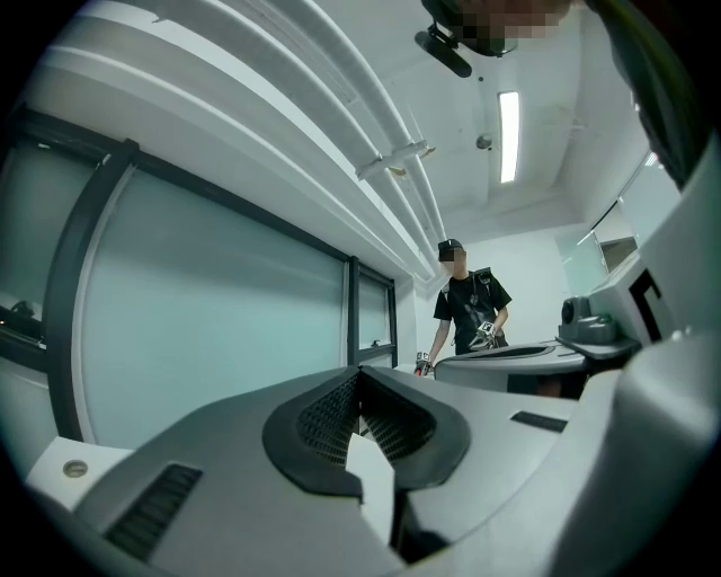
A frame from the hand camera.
Query: Would point (x=416, y=296) be more than 20 feet from the camera in this shot? (yes/no)
Result: No.
Query: how far away is point (x=512, y=246) from the camera in this shot
Measure in feet. Tell me briefly.
Result: Close to 7 feet.
Query: Can you tell if point (x=465, y=216) is more than 5.1 feet away from the camera? (yes/no)
Result: Yes.
Query: Depth-wise, which is further back, point (x=337, y=213) or point (x=411, y=303)? Tell me briefly.
Result: Farther: point (x=411, y=303)
